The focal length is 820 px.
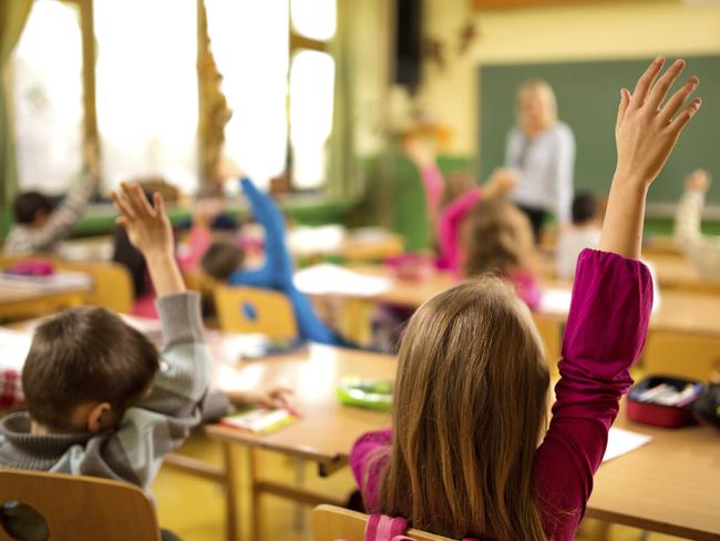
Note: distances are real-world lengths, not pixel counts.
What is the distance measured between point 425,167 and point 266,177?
1.68 m

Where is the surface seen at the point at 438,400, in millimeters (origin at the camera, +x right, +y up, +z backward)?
(102, -169, -1063)

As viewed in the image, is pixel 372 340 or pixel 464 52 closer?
pixel 372 340

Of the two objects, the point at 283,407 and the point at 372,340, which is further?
the point at 372,340

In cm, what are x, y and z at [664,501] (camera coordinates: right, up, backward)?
(48, -36, -128)

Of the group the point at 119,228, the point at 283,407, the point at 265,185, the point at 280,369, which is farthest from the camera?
the point at 265,185

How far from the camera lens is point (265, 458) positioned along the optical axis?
10.8 feet

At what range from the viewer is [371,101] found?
23.9ft

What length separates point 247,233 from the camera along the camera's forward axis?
5.43 metres

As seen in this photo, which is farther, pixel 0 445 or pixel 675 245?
pixel 675 245

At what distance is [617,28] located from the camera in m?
6.53

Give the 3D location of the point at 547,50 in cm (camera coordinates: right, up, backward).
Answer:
(156, 183, -680)

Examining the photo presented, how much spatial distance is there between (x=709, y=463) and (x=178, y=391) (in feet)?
3.16

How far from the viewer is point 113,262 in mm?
3668

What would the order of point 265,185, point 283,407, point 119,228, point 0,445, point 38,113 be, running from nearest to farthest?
point 0,445, point 283,407, point 119,228, point 38,113, point 265,185

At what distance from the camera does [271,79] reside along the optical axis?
6438 mm

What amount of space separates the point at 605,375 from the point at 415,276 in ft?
8.22

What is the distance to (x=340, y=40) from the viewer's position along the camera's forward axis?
698cm

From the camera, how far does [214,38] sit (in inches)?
231

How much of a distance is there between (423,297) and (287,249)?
591mm

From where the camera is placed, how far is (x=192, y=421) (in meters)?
1.53

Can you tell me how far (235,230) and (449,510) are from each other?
3979 mm

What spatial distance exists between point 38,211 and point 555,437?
3263 millimetres
